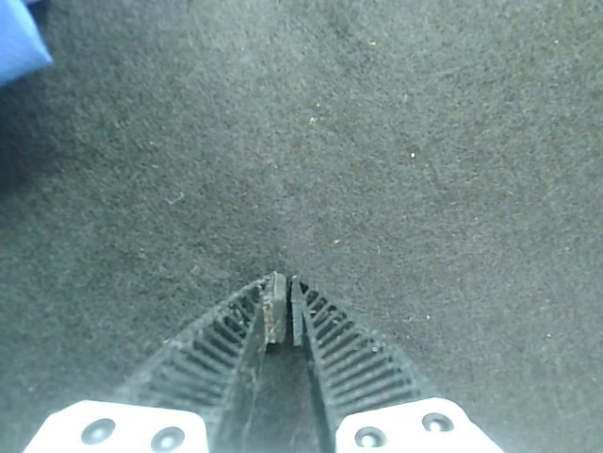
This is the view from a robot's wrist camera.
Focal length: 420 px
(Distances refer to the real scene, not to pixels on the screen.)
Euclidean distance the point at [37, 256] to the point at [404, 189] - 10.4 centimetres
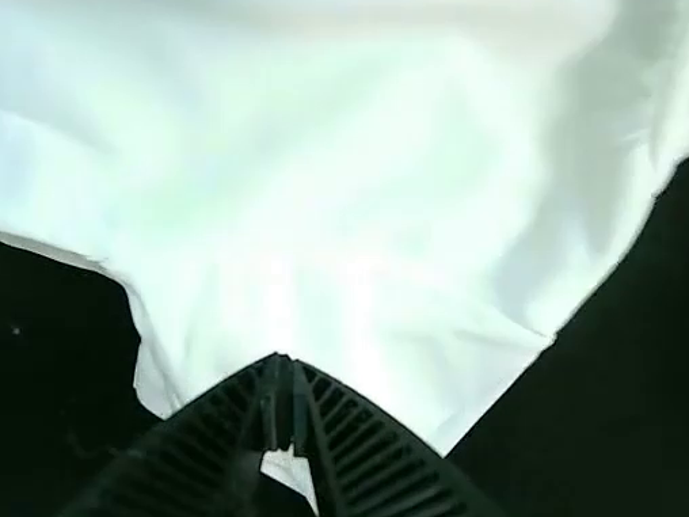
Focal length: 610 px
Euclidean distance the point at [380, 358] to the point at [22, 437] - 13.3 centimetres
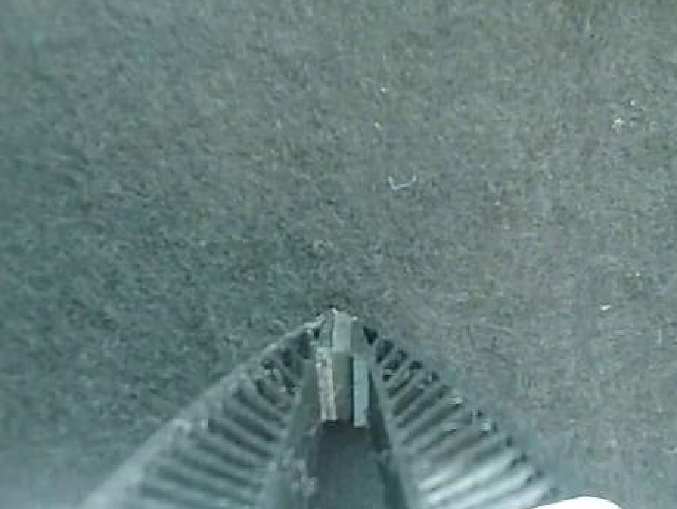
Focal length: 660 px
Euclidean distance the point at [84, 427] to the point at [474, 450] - 7.5 centimetres
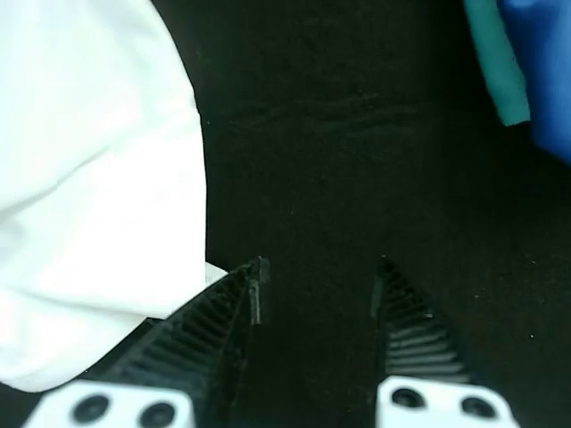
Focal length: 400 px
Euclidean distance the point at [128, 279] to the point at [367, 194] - 10.7 centimetres
